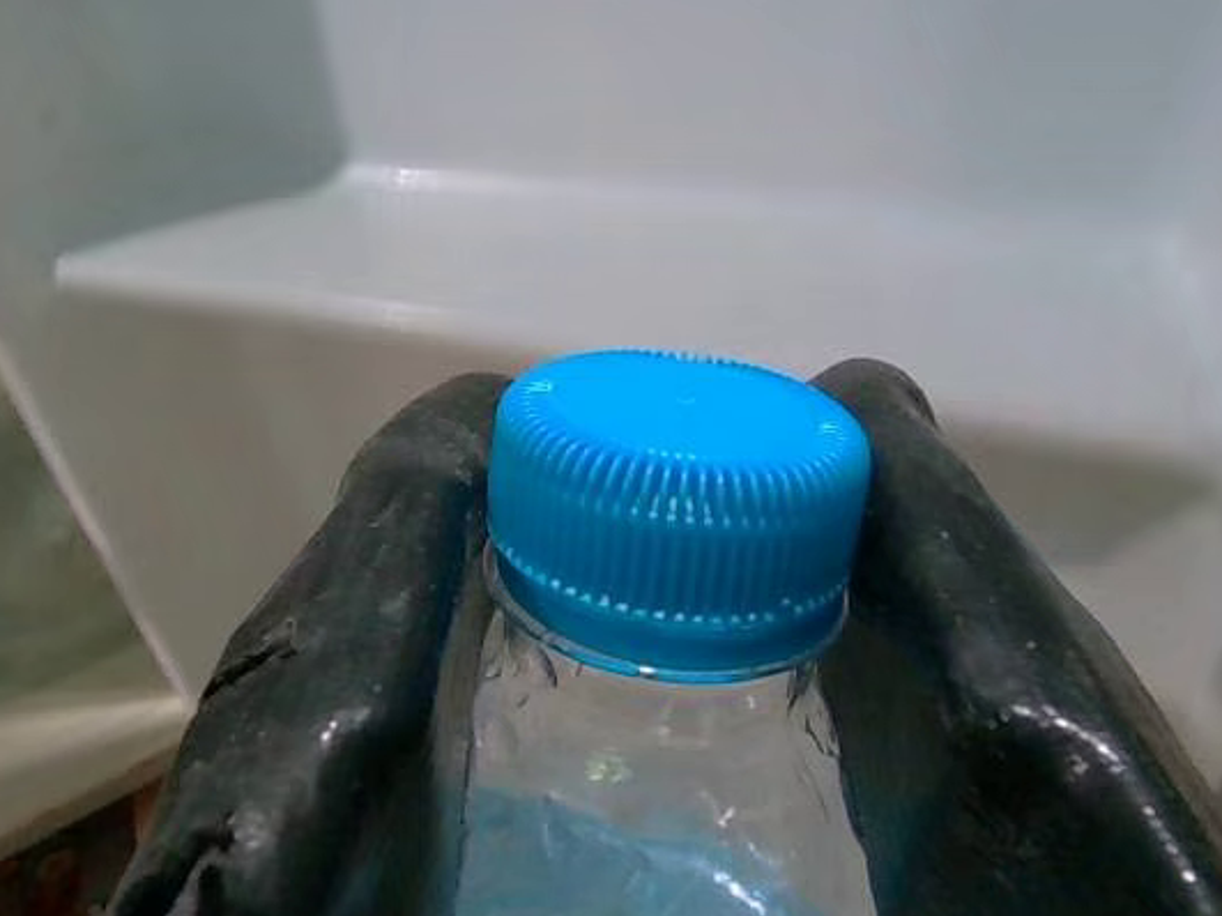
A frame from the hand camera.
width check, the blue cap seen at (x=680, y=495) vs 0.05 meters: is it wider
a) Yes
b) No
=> b
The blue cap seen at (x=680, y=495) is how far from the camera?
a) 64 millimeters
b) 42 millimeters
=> a
